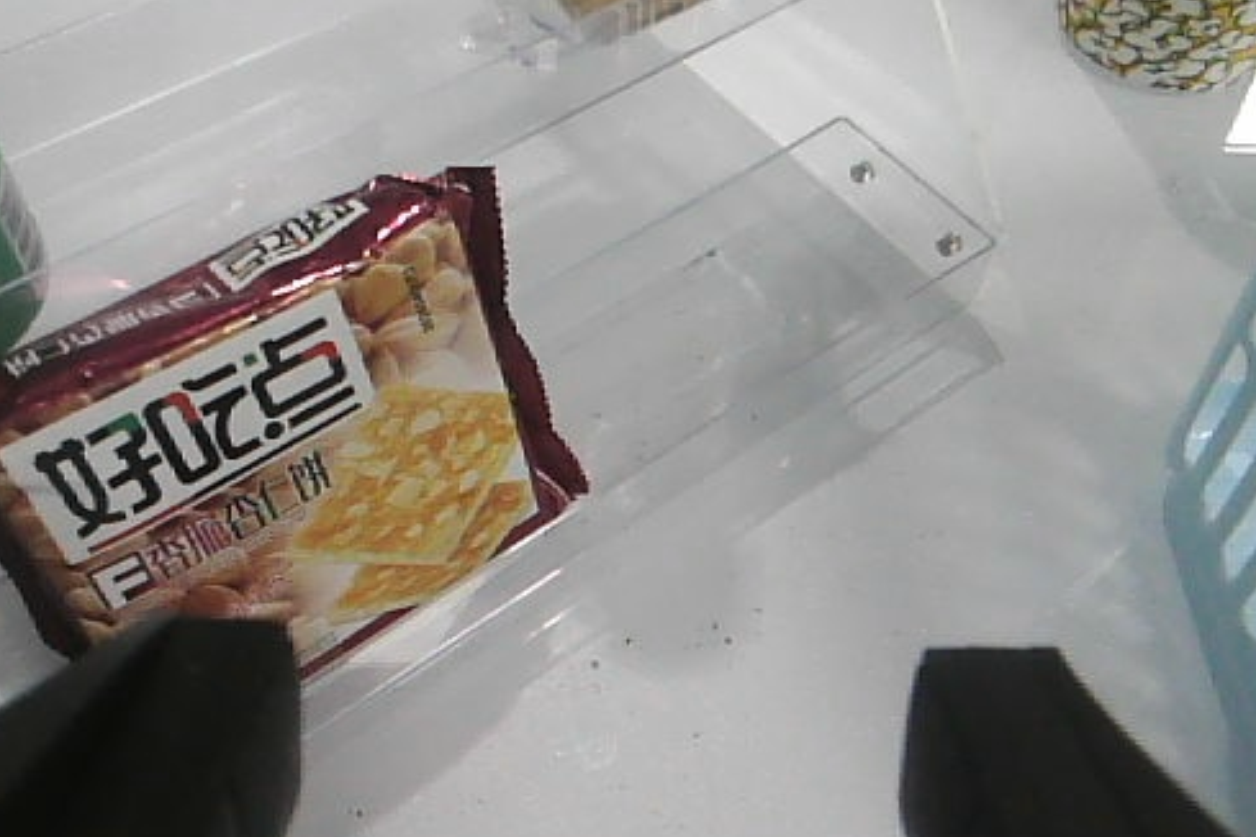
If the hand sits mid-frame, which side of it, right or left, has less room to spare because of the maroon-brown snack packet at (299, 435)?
left
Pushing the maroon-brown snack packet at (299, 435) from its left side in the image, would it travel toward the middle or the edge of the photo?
the middle
